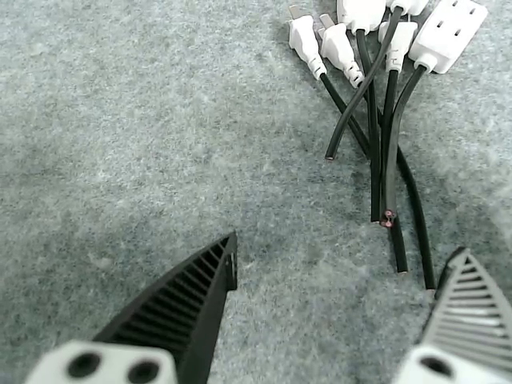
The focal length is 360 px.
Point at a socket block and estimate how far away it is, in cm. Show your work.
Position in the image: (448, 33)
Opposite edges: (426, 20), (465, 47)
Size in pixels = sqrt((465 - 426)**2 + (47 - 20)**2) = 47 px
Real size ~ 2.8 cm
Distance from the camera = focal length * real size / size in pixels = 360 * 2.8 / 47 = 21.4 cm
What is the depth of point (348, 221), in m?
0.20
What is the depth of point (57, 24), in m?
0.25
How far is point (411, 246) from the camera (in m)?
0.19
